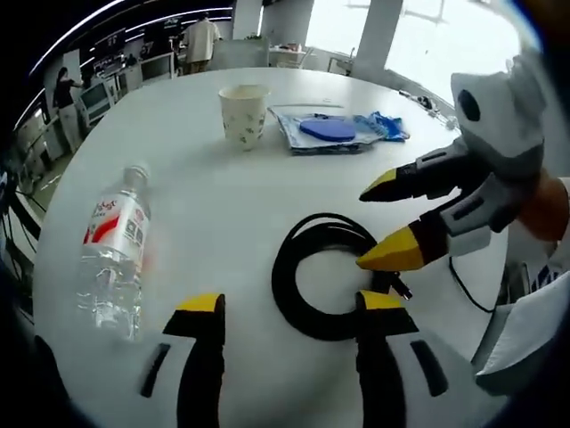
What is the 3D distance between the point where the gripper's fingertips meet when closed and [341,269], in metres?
0.057

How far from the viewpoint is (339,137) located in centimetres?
28.4

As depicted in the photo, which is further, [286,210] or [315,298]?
[286,210]

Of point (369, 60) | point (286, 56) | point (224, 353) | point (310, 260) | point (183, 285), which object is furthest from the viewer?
point (286, 56)

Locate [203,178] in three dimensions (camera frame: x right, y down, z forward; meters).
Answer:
(-0.102, -0.039, 0.201)

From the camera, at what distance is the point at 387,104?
24.19 inches

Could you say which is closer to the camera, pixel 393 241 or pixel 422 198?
pixel 393 241

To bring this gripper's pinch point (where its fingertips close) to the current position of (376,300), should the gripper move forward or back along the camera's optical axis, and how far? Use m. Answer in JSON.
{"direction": "back", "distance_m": 0.034}

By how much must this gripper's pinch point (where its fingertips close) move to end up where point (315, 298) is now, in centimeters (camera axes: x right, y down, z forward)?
(2.3, 1.8, 1.4)

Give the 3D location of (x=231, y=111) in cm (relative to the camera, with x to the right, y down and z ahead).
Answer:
(-7.0, -11.8, 19.1)

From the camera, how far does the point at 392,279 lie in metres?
0.137

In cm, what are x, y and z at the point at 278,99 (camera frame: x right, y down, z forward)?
(-3.0, -27.5, 40.0)

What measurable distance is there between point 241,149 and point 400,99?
1145mm

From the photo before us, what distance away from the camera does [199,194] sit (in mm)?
186

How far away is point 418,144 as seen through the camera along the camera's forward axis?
15.46 inches

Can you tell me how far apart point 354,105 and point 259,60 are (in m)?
2.283

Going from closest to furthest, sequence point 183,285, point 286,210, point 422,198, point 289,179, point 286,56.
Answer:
point 183,285
point 286,210
point 289,179
point 422,198
point 286,56

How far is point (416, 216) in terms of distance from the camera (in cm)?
21.5

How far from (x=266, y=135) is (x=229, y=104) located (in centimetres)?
10.0

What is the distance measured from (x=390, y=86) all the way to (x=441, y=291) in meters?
2.863

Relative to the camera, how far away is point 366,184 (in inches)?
9.34

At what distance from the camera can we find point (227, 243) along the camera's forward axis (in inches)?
6.17

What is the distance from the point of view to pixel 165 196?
0.177 m

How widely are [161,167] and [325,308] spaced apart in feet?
0.835

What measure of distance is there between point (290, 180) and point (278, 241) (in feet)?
0.269

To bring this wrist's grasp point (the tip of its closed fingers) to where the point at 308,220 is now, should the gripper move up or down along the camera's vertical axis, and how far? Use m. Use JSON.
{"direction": "up", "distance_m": 0.043}
